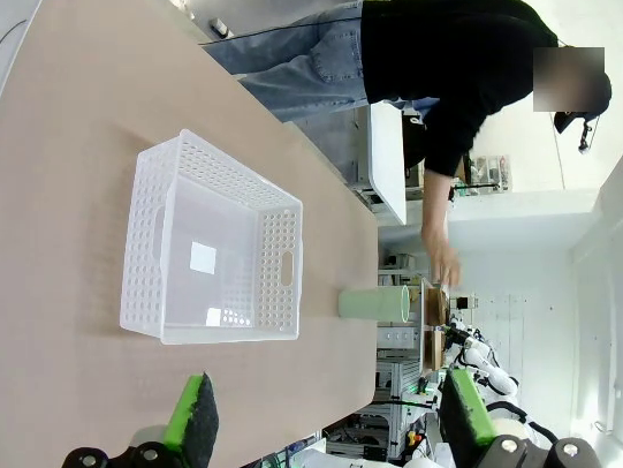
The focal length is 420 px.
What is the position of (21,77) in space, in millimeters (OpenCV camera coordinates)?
(-261, -144, 294)

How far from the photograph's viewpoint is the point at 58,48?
0.328 metres

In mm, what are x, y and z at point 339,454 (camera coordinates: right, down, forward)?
(168, 1363, 2336)

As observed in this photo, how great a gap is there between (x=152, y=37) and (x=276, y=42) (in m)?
0.676

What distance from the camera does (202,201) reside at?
53.3 cm

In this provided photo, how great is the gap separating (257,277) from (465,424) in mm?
552

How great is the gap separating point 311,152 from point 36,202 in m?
0.606

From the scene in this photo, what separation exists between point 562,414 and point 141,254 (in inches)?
217.32

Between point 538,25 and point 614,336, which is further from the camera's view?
point 614,336

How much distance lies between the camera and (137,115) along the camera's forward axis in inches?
17.00

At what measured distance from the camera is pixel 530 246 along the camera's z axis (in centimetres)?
470.3

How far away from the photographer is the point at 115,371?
37.8 centimetres

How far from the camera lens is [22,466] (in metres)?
0.257

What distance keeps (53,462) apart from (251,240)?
426 mm

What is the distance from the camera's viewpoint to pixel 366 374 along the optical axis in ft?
3.635

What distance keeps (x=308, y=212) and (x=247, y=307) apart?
0.895 feet

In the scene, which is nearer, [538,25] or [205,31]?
[538,25]

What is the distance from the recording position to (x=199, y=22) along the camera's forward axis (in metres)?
1.778

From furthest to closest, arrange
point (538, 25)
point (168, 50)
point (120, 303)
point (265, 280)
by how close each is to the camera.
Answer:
point (538, 25)
point (265, 280)
point (168, 50)
point (120, 303)

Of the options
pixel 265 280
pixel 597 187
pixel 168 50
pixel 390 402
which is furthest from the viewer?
pixel 597 187

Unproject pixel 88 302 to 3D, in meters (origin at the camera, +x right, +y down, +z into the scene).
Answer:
(-0.216, 0.064, 0.361)

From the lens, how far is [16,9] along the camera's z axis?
941mm

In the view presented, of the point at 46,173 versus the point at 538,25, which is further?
the point at 538,25
